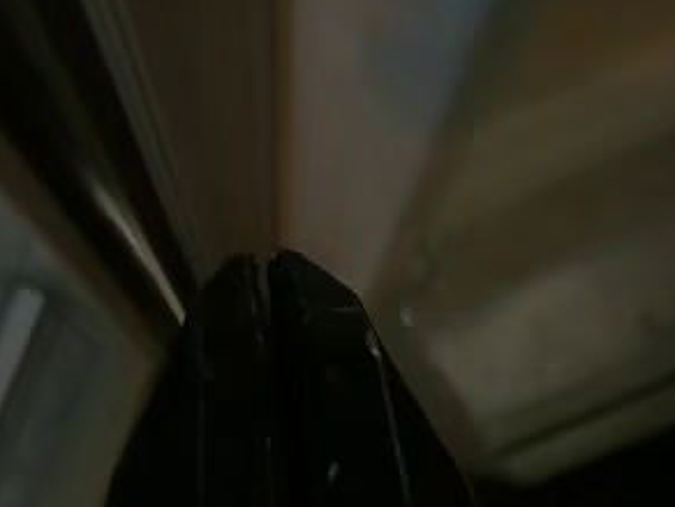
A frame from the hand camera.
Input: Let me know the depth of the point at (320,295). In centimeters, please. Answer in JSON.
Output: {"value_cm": 9.3}
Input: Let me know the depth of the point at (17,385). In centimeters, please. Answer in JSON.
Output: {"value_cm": 69.2}
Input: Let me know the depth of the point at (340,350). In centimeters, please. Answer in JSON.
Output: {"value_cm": 8.5}
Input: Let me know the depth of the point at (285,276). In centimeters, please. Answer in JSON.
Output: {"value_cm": 9.7}
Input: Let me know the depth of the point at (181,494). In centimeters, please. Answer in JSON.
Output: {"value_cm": 7.3}
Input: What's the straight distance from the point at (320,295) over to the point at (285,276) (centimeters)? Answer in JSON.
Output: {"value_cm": 0.5}
